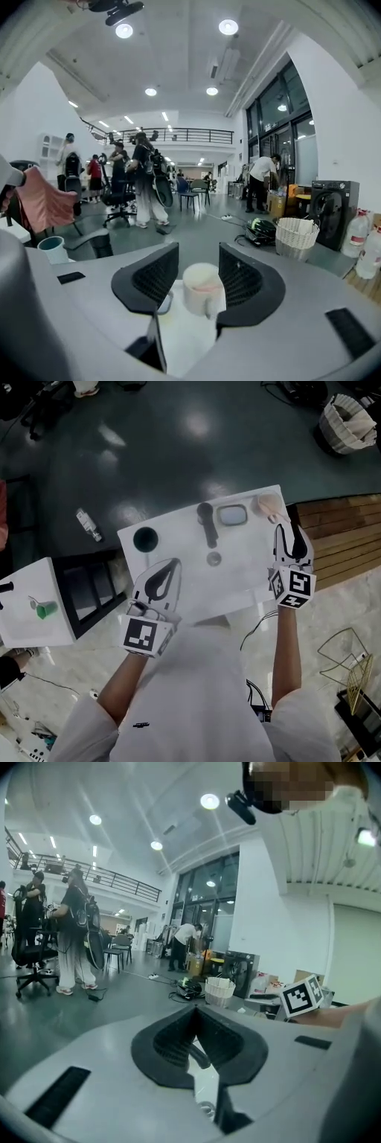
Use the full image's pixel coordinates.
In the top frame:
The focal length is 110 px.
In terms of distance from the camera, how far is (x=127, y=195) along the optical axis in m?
1.651

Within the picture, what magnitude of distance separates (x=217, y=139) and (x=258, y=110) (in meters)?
2.571

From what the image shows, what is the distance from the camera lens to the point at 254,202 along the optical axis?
355.2 cm

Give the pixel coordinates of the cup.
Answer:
(202, 289)

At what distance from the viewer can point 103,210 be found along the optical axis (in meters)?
2.347

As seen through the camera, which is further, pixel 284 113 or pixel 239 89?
pixel 239 89

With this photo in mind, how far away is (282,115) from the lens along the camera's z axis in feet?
8.042

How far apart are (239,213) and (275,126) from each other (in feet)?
9.802

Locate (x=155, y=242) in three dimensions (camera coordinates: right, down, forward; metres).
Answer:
(-0.424, 0.628, 1.272)

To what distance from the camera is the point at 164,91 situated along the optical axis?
181.19 inches

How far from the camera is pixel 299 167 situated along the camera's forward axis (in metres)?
2.126

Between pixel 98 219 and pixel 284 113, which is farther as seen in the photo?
pixel 284 113

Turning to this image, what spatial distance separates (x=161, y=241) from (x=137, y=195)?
0.748 m

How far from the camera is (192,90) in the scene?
4.492 meters

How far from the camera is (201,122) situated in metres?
5.726

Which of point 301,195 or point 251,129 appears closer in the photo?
point 301,195

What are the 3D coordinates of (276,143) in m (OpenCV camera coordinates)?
(2.712, -1.486, 2.859)

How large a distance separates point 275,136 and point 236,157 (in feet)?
8.507
